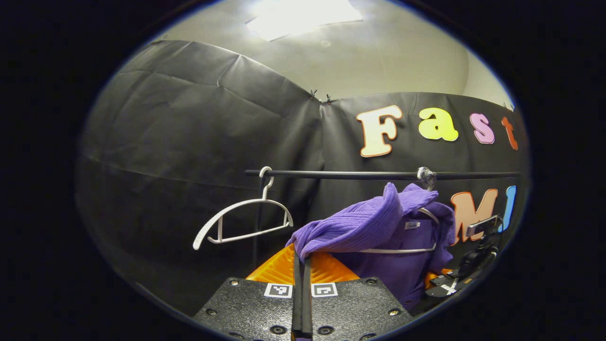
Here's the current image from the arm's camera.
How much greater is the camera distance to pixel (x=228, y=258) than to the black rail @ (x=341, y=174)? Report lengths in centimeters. 13.7 cm
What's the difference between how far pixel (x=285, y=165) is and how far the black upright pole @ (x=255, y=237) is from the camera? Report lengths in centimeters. 31.8 cm
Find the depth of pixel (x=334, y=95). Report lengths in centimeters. 106.6 cm
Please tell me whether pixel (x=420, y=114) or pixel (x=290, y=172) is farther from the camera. Pixel (x=420, y=114)
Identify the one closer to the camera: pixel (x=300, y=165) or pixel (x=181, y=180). Pixel (x=181, y=180)
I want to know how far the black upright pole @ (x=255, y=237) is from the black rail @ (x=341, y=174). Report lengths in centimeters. 25.6 cm
